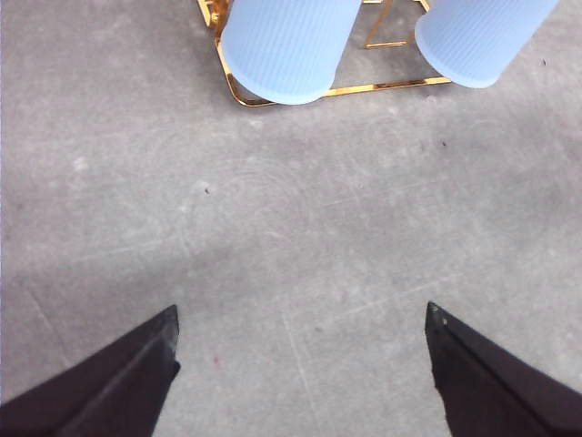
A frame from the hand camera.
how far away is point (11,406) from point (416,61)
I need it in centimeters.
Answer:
about 40.7 cm
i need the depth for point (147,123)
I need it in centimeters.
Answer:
about 29.4 cm
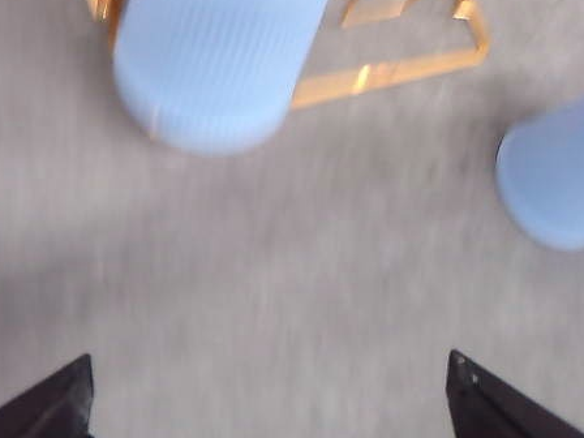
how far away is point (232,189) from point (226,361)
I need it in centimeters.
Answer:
about 8.7 cm
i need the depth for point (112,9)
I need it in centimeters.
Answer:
about 29.6 cm
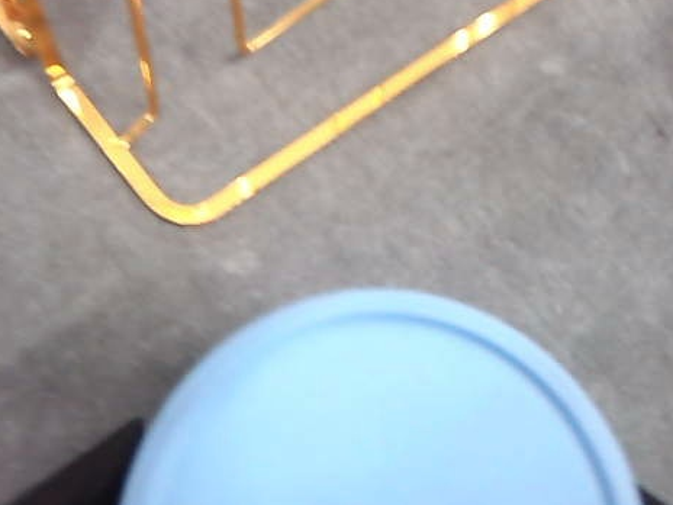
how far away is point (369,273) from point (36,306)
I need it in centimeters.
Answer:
about 9.3 cm
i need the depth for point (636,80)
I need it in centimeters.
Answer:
about 23.0 cm
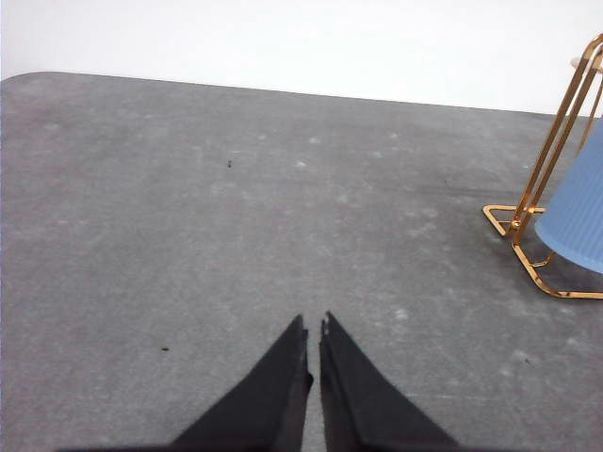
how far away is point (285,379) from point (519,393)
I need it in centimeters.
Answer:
about 21.2 cm
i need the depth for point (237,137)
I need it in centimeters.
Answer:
about 52.5 cm
